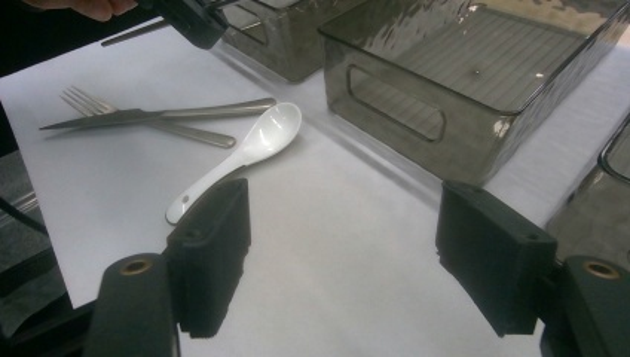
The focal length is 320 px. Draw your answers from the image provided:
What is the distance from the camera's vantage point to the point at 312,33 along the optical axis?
0.990 ft

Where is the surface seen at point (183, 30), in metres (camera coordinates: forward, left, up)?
(0.216, 0.088, 0.099)

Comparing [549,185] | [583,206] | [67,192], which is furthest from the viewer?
[67,192]

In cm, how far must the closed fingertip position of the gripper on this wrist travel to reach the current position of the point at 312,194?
13.1

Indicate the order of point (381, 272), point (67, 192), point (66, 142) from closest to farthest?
point (381, 272)
point (67, 192)
point (66, 142)

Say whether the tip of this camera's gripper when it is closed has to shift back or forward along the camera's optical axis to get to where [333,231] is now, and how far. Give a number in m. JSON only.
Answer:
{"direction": "forward", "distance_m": 0.109}

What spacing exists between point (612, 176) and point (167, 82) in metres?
0.377

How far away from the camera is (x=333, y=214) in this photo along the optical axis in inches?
9.03

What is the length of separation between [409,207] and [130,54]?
15.11 inches

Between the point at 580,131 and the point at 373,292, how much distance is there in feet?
0.696

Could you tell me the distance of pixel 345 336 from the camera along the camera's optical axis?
0.590 ft

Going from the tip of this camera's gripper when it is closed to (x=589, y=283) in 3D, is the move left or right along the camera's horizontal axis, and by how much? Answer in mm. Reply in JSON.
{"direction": "right", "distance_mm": 42}

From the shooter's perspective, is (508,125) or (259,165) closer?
(508,125)

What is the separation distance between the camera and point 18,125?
0.332 meters

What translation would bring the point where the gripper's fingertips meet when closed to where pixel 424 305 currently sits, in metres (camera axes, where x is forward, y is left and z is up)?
(0.074, -0.055, -0.067)

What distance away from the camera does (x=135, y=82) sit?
0.359 m

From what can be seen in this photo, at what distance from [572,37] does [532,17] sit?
49 mm

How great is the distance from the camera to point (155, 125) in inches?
12.10

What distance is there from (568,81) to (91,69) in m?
0.483

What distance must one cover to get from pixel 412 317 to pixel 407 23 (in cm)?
27.0

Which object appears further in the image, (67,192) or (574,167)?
(67,192)

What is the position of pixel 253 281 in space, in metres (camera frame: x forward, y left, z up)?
(0.205, 0.039, -0.066)

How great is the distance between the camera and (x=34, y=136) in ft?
1.048

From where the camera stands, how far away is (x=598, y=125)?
0.835 ft

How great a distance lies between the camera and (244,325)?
18.9 centimetres

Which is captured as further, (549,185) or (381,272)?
(549,185)

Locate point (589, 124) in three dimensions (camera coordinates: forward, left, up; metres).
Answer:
(0.257, -0.220, 0.043)
